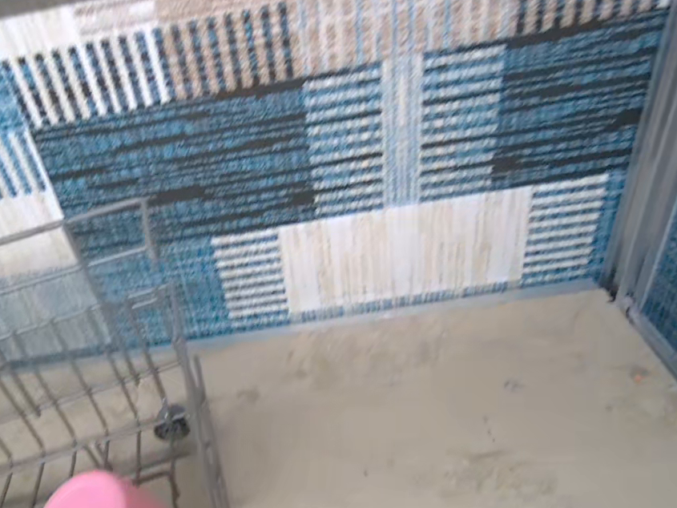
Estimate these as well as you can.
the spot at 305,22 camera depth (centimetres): 45
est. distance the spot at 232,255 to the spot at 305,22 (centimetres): 23
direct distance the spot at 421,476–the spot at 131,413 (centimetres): 28
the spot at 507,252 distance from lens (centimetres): 62
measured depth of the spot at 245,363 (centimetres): 56
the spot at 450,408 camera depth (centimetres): 52
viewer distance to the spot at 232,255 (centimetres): 56
